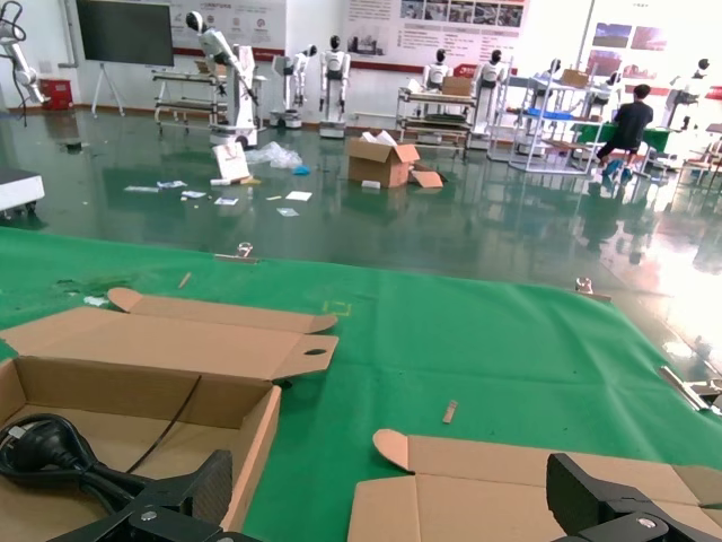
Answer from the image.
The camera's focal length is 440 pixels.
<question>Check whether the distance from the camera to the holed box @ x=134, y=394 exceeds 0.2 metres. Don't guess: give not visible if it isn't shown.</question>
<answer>Yep.</answer>
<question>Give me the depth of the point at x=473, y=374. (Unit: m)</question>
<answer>0.50</answer>
